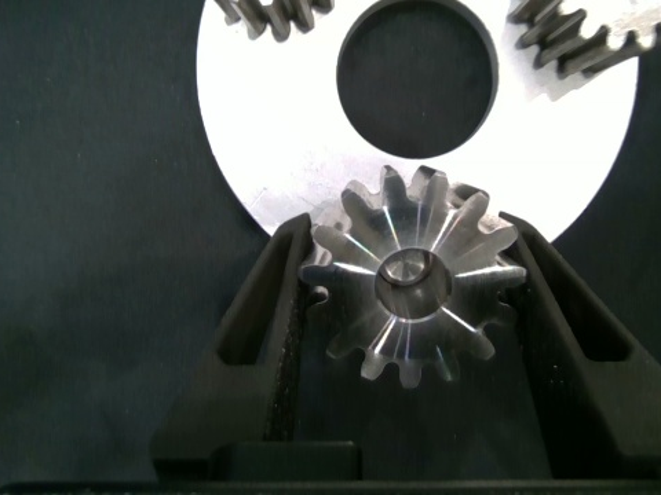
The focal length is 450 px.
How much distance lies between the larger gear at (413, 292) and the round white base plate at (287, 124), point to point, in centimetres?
7.3 cm
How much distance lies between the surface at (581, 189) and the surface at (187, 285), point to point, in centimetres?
13.6 cm
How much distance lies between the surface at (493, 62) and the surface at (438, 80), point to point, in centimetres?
1.8 cm
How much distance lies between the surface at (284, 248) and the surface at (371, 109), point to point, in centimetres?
6.5 cm
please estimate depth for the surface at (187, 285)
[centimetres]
16.1 cm
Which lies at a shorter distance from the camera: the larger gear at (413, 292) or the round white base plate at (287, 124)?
The larger gear
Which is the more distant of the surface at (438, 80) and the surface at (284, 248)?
The surface at (438, 80)
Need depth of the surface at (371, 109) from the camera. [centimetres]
14.7 cm
